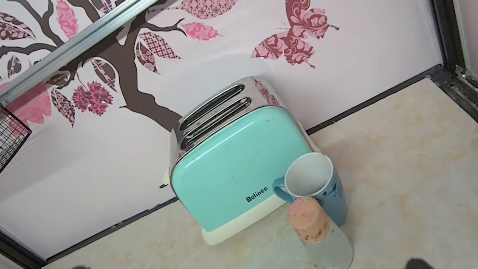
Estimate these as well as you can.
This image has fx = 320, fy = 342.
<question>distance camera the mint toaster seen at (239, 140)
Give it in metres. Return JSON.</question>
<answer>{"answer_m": 0.54}</answer>
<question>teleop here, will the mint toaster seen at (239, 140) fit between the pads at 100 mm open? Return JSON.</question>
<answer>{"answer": false}</answer>
